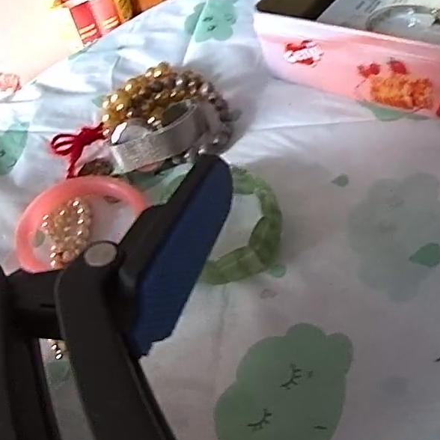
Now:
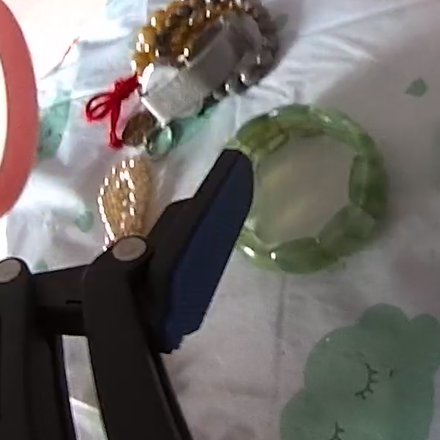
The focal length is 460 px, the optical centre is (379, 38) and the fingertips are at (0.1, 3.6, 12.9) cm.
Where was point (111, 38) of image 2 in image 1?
[75, 90]
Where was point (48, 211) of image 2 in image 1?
out of view
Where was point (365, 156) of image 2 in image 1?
[296, 223]
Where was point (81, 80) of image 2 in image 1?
[41, 117]
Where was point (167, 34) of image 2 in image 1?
[140, 101]
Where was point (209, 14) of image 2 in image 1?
[175, 94]
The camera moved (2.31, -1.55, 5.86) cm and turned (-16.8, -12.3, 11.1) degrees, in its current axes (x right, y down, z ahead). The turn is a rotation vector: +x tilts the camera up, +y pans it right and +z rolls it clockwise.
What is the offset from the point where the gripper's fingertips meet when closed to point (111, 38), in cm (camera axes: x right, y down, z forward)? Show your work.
Same point in image 1: (75, 90)
Lens distortion: too large to triangulate
Depth ≈ 26.8 cm
Right of the camera ≈ -17.7 cm
Down from the camera ≈ 0.0 cm
Offset = (right, down, depth) − fingertips = (-17.7, 0.0, 26.8) − (0.1, 3.6, 12.9) = (-17.8, -3.6, 13.9) cm
Between the fingers? no
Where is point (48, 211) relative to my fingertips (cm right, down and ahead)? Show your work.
Same point in image 1: out of view, so can't triangulate
Depth ≈ 18.6 cm
Right of the camera ≈ -17.8 cm
Down from the camera ≈ 9.3 cm
Offset = (right, down, depth) − fingertips = (-17.8, 9.3, 18.6) − (0.1, 3.6, 12.9) = (-17.9, 5.7, 5.7) cm
Between the fingers? no
